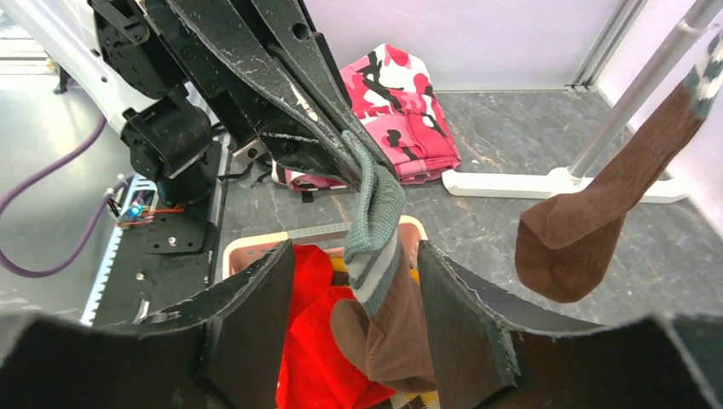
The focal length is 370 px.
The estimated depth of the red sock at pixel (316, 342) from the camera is 30.0 cm.
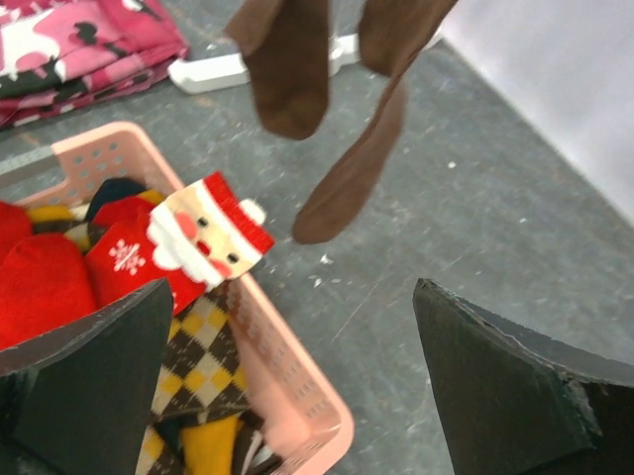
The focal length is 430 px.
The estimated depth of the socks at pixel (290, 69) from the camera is 30.8 cm.
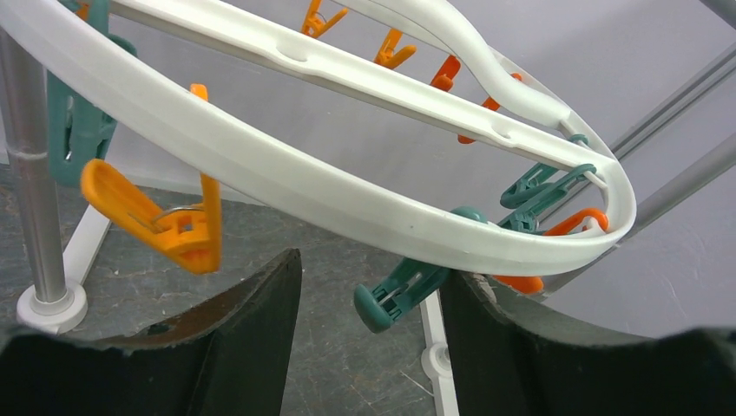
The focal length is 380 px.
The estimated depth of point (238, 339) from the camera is 7.8 cm.
